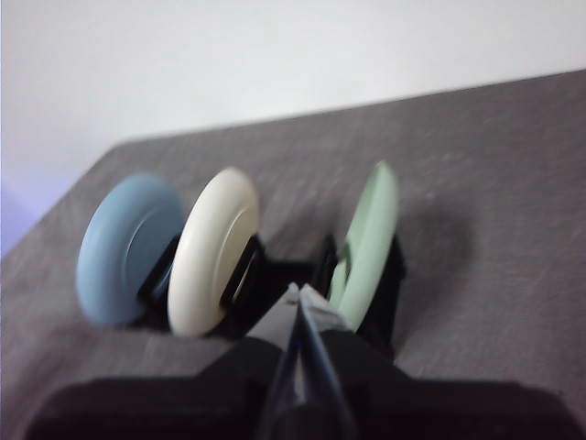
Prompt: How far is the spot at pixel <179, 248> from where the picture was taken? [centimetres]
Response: 36.9cm

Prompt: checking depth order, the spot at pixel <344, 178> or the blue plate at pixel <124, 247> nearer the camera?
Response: the blue plate at pixel <124, 247>

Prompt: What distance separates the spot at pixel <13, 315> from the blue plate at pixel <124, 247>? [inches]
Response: 15.9in

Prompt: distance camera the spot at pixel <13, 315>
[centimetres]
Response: 69.6cm

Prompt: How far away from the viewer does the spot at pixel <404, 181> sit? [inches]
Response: 23.8in

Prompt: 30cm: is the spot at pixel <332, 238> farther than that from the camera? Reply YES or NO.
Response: YES

